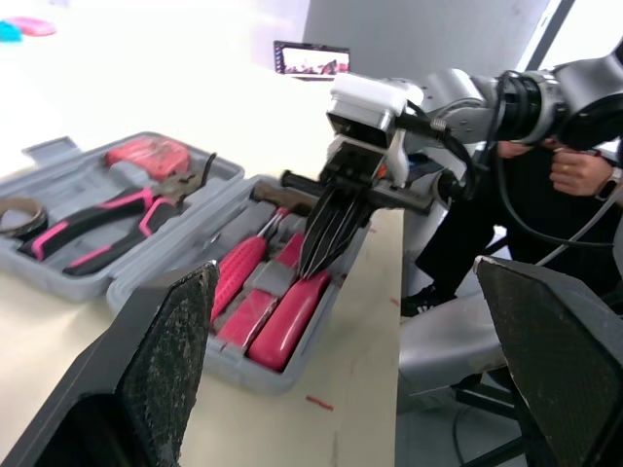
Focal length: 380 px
Pick false or true: the pliers at (159, 203) is to the right of the pink perforated handle at (275, 342).
a. true b. false
=> b.
Could the gripper sweep through the whole left half of the photo and hit the pliers at (159, 203)?
a. yes b. no
=> a.
In a y-up frame laid over the photo, is the y component of the offset vector from the pink perforated handle at (275, 342) toward the pliers at (159, 203) positive or negative?
a. negative b. positive
=> b.
